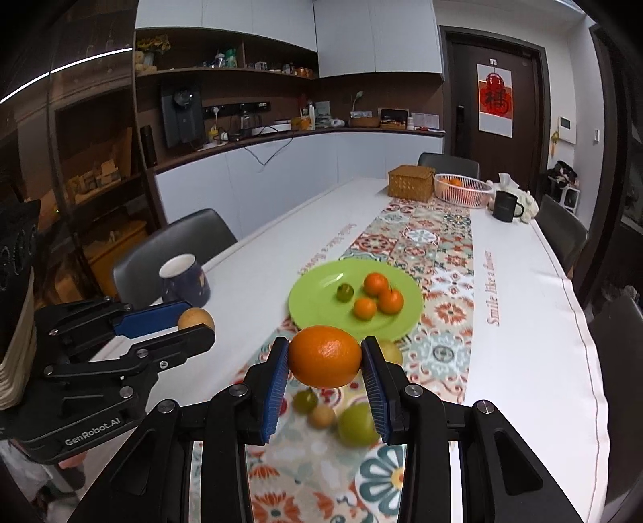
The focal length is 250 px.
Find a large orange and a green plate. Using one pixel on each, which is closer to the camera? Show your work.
Large orange: pixel (324, 356), depth ~ 10.8 cm
Green plate: pixel (313, 304), depth ~ 41.2 cm
Compare the depths: 10.8 < 41.2
Answer: large orange
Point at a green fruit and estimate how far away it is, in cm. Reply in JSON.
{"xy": [356, 427], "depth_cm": 20.5}
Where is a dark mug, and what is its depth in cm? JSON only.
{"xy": [184, 278], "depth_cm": 38.4}
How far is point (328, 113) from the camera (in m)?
2.029
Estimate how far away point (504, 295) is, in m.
0.394
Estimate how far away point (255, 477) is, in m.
0.192
